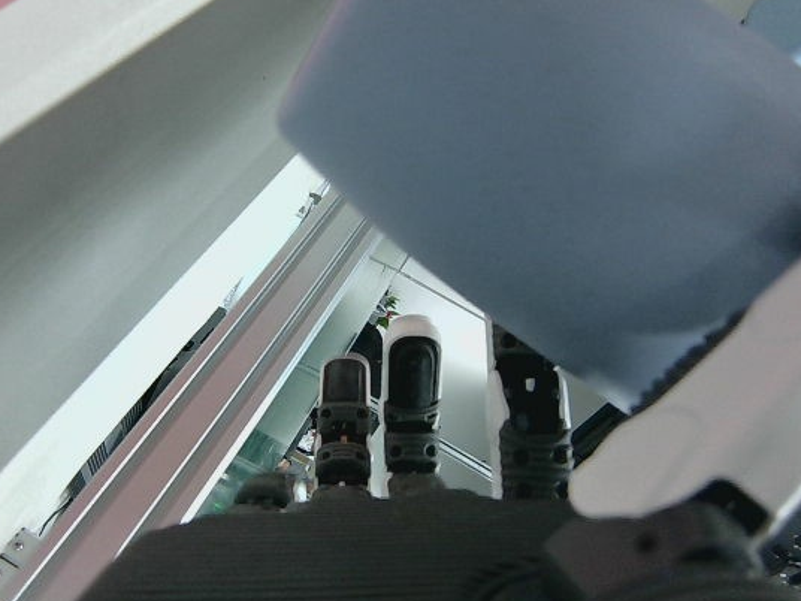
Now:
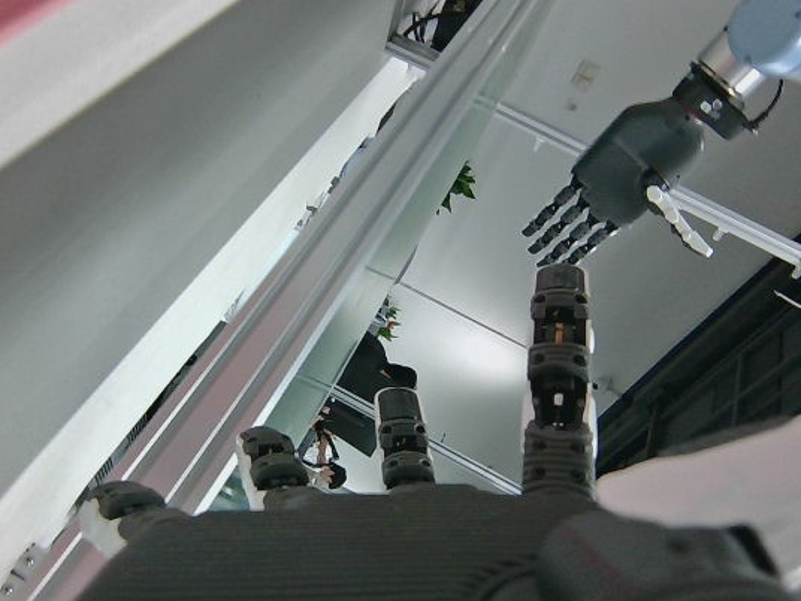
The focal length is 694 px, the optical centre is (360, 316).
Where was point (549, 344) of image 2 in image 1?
moved
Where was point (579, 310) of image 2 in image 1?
moved
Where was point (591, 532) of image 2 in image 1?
on the gripper
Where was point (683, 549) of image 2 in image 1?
on the gripper
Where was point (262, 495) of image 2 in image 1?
hidden
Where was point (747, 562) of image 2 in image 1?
on the gripper
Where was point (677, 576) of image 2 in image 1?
on the gripper
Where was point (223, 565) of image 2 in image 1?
on the gripper
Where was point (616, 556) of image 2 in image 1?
on the gripper
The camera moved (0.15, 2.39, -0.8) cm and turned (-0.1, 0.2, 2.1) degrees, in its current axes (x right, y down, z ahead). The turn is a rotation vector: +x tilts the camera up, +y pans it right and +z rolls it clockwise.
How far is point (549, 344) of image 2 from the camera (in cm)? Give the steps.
Match in image 1: it moved, so can't triangulate
Depth ≈ 18.6 cm
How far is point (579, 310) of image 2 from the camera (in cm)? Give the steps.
Match in image 1: it moved, so can't triangulate
Depth ≈ 18.5 cm
